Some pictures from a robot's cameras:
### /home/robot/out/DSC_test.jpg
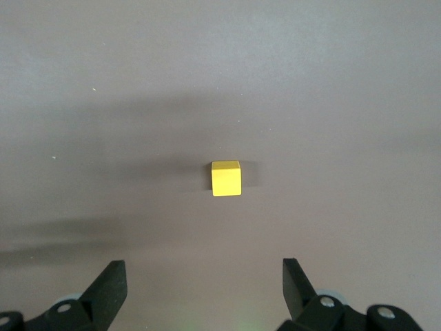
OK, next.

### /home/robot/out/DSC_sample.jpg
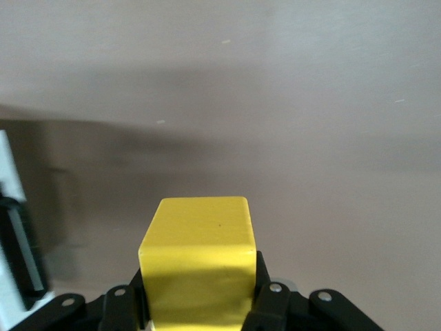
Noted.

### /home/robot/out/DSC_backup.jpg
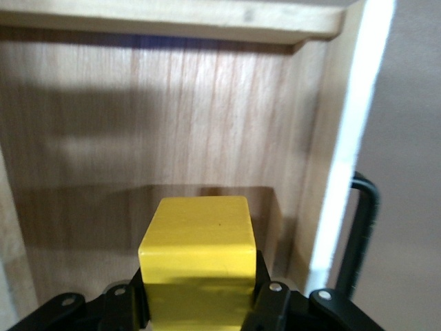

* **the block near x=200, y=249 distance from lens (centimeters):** 12
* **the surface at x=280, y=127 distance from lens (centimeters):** 16
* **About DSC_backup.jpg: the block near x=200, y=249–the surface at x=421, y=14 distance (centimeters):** 29
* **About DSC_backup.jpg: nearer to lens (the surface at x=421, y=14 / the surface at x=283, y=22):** surface at x=283, y=22
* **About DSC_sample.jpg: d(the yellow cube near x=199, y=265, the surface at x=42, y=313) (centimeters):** 6
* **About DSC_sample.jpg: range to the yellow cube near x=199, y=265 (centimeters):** 12
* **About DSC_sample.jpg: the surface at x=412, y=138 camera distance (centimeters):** 38
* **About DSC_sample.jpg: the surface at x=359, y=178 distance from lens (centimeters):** 42
